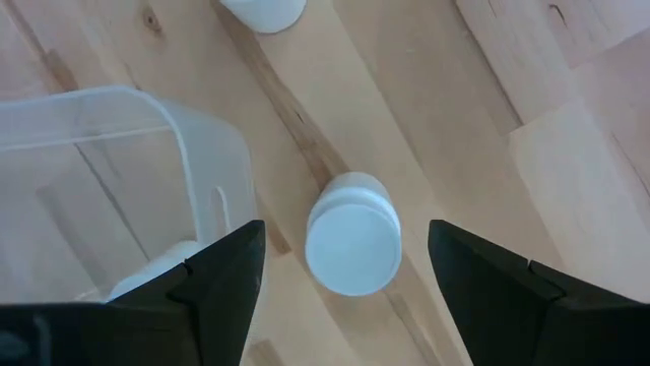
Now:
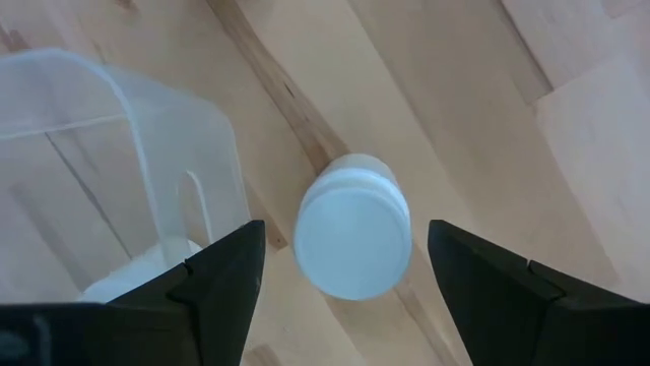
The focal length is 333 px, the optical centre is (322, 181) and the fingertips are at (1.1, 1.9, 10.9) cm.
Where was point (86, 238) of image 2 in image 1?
[108, 240]
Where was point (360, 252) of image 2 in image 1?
[359, 257]
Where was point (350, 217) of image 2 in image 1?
[352, 229]
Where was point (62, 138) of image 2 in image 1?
[90, 148]
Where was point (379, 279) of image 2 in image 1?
[373, 279]
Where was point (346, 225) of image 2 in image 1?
[349, 234]
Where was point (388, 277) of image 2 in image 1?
[380, 279]
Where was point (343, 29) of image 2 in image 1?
[348, 67]
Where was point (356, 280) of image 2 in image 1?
[355, 279]
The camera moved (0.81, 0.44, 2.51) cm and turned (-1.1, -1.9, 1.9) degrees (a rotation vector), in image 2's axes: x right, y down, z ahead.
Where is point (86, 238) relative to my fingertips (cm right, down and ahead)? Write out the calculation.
Match in image 1: (108, 240)
Lens distortion: small
Corrected for the turn = (108, 240) rotated by (1.1, 1.9, -1.9) degrees = (126, 239)
Shift in x = 126 - 86 = 40 px
Pixels from centre = 126 - 322 = -196 px
Depth = (focal length × move right - pixels from centre × move ahead) / shift = (333 × 0.81 - (-196) × 2.51) / 40 = (269.73 - (-491.96)) / 40 = 761.69 / 40 = 19.0 cm
Right of the camera ≈ -13.6 cm
Down from the camera ≈ 3.3 cm
Offset = (right, down, depth) - fingertips = (-13.6, 3.3, 19.0) - (1.1, 1.9, 10.9) = (-14.7, 1.4, 8.1) cm
Between the fingers? no
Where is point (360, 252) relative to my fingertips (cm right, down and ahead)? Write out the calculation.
Match in image 1: (359, 257)
Lens distortion: small, but there's too little parallax to triangulate reliably
Depth ≈ 10.8 cm
Right of the camera = (x - centre x) × depth / focal length = (360 - 322) × 10.8 / 333 = 1.2 cm
Down from the camera = (y - centre y) × depth / focal length = (252 - 181) × 10.8 / 333 = 2.3 cm
Offset = (right, down, depth) - fingertips = (1.2, 2.3, 10.8) - (1.1, 1.9, 10.9) = (0.1, 0.4, -0.1) cm
Between the fingers? yes
